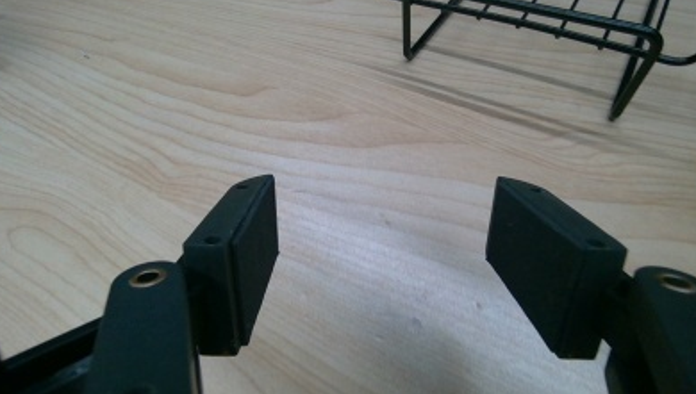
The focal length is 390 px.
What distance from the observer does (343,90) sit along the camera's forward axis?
0.21 meters

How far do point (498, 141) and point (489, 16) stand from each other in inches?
2.26

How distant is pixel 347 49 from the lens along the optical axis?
23.1 cm

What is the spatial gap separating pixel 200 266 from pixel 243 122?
0.14m

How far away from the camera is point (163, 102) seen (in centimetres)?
21.9

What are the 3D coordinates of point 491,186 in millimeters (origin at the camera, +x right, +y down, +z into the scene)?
(61, -5, 165)

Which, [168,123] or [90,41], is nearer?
[168,123]

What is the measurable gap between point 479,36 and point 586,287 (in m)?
0.19

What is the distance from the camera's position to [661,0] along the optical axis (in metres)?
0.23

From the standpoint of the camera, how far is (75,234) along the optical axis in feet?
0.56

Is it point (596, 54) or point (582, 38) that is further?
point (596, 54)

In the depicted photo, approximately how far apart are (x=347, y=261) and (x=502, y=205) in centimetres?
7.1

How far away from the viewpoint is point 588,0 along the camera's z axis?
23.6cm

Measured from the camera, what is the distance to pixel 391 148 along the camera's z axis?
18.2 cm

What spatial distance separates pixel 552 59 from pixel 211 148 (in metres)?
0.19

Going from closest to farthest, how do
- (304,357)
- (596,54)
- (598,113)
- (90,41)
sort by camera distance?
(304,357)
(598,113)
(596,54)
(90,41)

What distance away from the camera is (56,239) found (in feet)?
0.56

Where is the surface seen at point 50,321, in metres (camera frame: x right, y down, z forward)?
(-0.114, 0.048, 0.149)

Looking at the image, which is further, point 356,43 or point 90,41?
point 90,41

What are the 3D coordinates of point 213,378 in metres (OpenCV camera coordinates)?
(-0.045, 0.061, 0.132)

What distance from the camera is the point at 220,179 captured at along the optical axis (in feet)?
0.60

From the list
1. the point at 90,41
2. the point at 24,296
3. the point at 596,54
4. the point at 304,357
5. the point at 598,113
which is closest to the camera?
the point at 304,357

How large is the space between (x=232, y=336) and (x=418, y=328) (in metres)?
0.08
